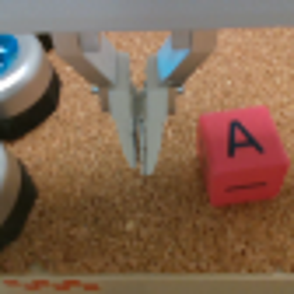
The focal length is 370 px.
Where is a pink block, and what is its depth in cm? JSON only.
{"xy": [243, 155], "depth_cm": 16.6}
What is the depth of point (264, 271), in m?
0.169
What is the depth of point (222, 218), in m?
0.185
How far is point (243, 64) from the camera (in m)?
0.246
